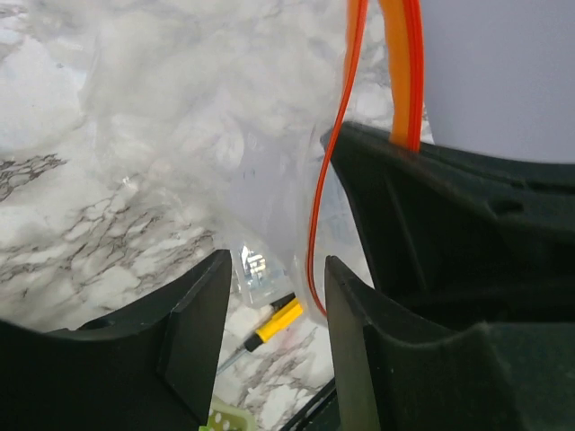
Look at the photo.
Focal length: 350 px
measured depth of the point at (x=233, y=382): 16 in
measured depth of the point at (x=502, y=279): 4 in
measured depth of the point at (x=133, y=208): 13 in
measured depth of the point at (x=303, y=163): 18 in
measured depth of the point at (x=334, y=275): 5 in
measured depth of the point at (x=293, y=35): 18 in
